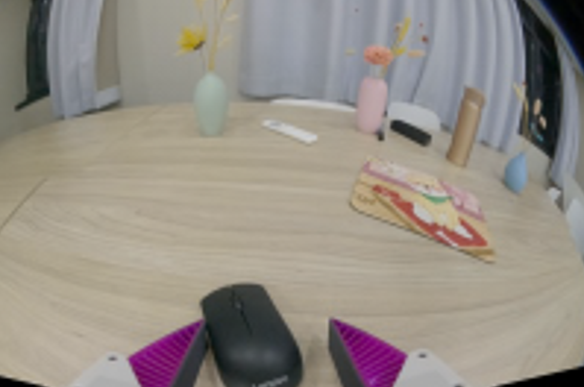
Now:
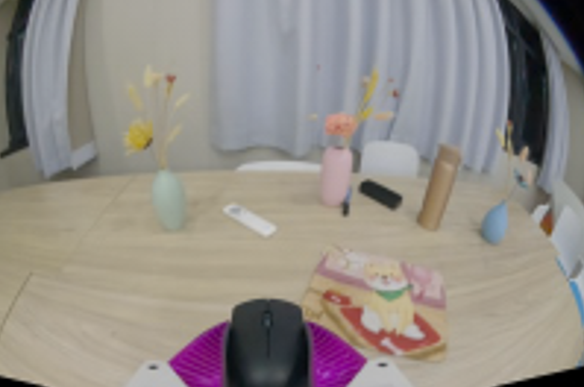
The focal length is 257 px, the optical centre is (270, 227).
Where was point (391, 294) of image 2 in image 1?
[436, 199]
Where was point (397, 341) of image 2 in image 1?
[450, 235]
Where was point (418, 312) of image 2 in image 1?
[462, 218]
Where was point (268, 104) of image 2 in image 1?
[299, 55]
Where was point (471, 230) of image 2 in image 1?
[494, 177]
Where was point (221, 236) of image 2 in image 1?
[262, 140]
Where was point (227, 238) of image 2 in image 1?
[268, 142]
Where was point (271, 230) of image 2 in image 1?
[313, 138]
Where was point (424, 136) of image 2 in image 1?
[445, 104]
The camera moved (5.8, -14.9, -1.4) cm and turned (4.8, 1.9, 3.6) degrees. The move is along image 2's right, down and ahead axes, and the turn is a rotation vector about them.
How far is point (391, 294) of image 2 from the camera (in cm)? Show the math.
Same point in image 1: (436, 199)
Lens distortion: too large to triangulate
Depth ≈ 39.6 cm
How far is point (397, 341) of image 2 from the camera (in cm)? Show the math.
Same point in image 1: (450, 235)
Lens distortion: too large to triangulate
Depth ≈ 32.1 cm
